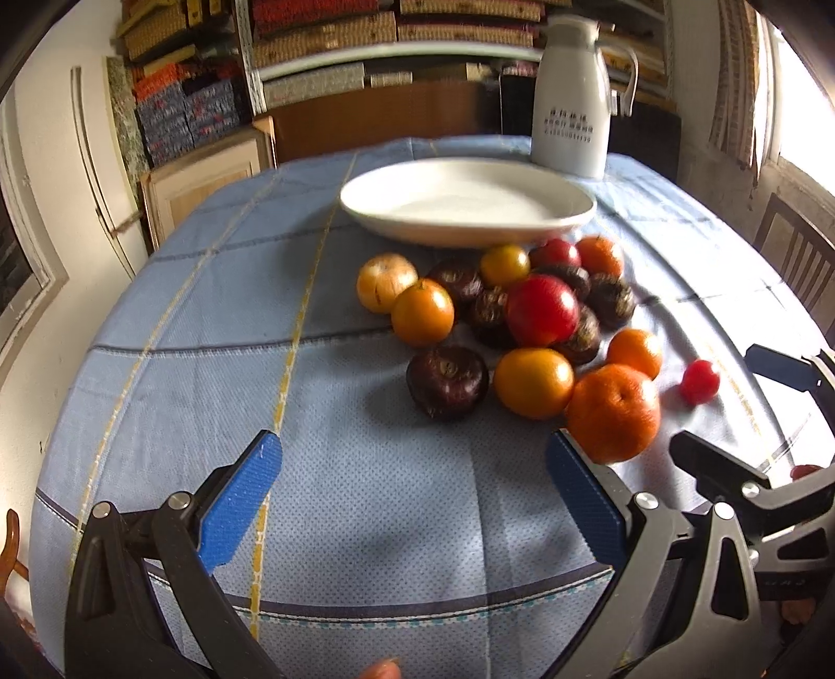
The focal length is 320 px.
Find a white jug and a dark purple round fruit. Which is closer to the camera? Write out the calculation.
White jug: pixel (575, 102), depth ≈ 34.5 cm
Dark purple round fruit: pixel (448, 380), depth ≈ 15.3 cm
Compare the depths: 15.3 < 34.5
Closer to the camera: dark purple round fruit
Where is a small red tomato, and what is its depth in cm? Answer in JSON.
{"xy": [540, 307], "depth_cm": 14.8}
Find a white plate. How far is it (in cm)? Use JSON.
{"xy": [436, 201], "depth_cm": 34.4}
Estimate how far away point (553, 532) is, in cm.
11.2
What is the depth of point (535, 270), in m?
0.192
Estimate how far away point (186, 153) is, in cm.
92.8
